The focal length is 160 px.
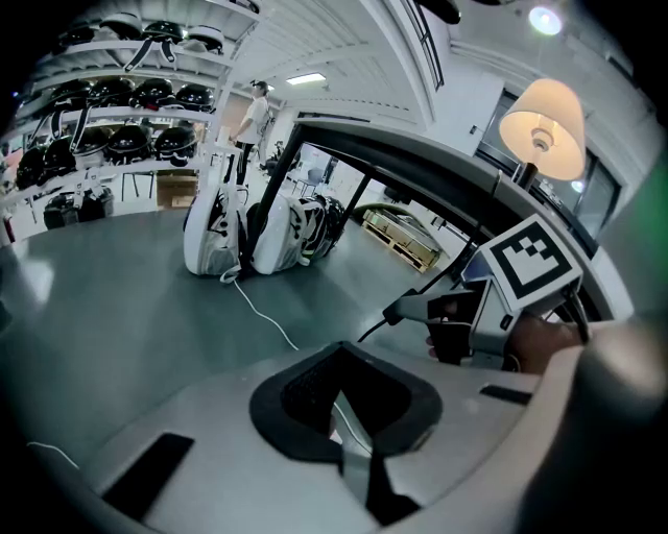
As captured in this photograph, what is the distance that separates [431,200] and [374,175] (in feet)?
1.147

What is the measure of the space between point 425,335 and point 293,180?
15.137ft

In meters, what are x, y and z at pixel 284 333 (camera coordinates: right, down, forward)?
(-0.223, 0.287, 0.625)

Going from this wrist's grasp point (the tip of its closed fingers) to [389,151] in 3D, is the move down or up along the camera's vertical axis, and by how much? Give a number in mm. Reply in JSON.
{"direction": "up", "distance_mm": 290}

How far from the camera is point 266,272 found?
0.805 meters

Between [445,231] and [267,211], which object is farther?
[445,231]

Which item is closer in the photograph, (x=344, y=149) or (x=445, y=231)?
(x=344, y=149)

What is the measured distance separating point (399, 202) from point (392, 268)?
1894 mm

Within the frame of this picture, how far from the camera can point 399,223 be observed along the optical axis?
2189 mm

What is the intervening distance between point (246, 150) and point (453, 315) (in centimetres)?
287.7

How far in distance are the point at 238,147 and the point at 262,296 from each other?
2.453 metres

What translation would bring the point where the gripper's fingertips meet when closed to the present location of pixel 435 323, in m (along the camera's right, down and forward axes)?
(0.092, 0.005, 0.030)

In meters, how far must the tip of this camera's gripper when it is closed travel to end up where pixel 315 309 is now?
0.719

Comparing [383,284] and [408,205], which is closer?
[383,284]

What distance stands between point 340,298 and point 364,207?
6.219 feet

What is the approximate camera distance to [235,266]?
25.62 inches

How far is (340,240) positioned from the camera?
166.8 centimetres

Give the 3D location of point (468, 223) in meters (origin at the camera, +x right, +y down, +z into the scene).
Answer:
(0.529, -0.171, 0.519)

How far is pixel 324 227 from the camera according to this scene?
97.4 cm

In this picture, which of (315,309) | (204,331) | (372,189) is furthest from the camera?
(372,189)

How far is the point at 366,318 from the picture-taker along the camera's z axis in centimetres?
90.2

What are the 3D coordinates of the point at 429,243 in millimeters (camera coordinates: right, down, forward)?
(1266, -309, 1972)

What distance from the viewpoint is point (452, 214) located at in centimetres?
55.4

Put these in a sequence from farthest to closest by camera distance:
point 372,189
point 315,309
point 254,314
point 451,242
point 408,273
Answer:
point 372,189
point 451,242
point 408,273
point 315,309
point 254,314

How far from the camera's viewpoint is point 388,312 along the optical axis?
21.4 cm

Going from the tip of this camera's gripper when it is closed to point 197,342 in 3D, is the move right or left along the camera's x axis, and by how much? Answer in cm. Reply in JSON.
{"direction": "left", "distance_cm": 50.8}

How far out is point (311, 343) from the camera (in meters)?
0.637
